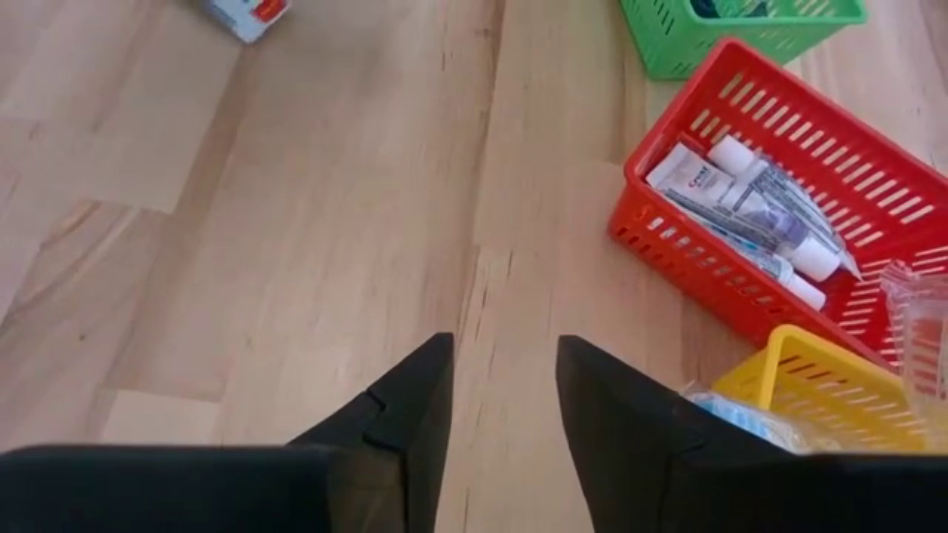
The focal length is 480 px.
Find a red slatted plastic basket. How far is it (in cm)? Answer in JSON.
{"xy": [880, 193], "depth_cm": 24.1}
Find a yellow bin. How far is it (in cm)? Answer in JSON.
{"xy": [805, 378], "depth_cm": 19.6}
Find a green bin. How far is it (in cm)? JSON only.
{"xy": [676, 36], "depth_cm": 25.9}
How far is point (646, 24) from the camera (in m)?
0.285
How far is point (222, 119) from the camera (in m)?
0.240
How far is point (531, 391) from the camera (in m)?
0.217
